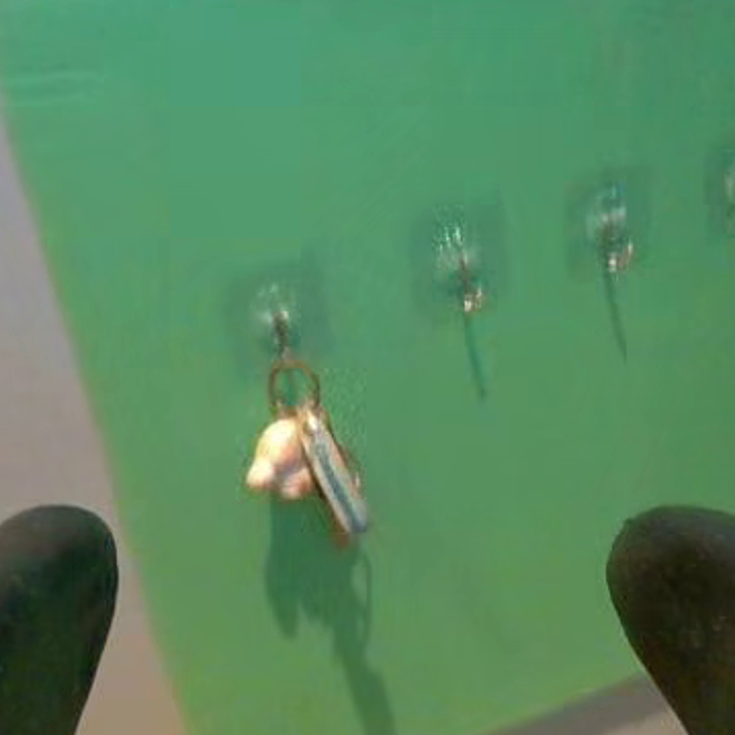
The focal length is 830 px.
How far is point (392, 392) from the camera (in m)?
0.418
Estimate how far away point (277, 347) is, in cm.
38.9
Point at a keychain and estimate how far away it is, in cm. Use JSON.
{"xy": [304, 461], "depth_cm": 38.2}
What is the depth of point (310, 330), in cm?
39.2
